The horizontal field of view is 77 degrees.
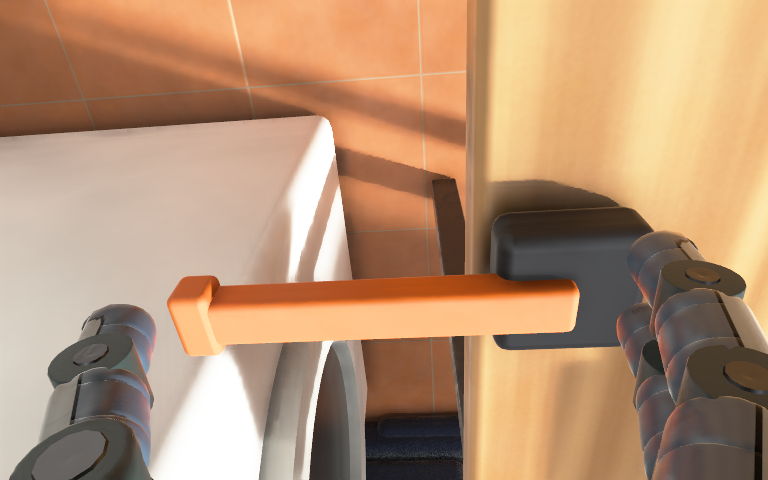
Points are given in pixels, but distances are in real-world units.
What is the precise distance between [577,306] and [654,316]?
6.1 cm

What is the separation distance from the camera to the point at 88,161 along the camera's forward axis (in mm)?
725

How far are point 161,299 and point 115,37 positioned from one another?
617 mm

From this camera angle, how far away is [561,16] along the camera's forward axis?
0.137 m

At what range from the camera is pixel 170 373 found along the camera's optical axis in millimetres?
330

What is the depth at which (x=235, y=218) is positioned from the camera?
1.717ft

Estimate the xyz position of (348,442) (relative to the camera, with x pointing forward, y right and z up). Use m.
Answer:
(0.791, -0.058, -0.330)

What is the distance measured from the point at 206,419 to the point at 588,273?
262 mm

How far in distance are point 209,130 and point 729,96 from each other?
78.8 cm

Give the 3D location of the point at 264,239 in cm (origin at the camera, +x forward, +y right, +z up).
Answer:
(48.5, -11.9, 0.1)

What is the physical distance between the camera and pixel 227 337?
16.5 centimetres

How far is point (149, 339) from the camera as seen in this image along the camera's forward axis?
0.112 metres

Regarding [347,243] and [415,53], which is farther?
[347,243]

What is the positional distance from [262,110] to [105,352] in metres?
0.823

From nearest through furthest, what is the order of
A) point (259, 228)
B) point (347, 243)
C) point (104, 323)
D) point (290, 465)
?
point (104, 323) < point (290, 465) < point (259, 228) < point (347, 243)

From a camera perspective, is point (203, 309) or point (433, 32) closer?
point (203, 309)

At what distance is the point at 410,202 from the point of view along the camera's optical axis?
0.947 m

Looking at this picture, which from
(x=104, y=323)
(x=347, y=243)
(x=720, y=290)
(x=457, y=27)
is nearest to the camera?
(x=720, y=290)

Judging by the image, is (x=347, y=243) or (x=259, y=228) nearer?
(x=259, y=228)

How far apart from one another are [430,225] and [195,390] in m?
0.699

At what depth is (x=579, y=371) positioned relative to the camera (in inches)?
8.17

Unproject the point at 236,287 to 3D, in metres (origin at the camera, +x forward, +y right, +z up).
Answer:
(0.167, -0.051, -0.016)

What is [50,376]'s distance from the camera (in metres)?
0.092
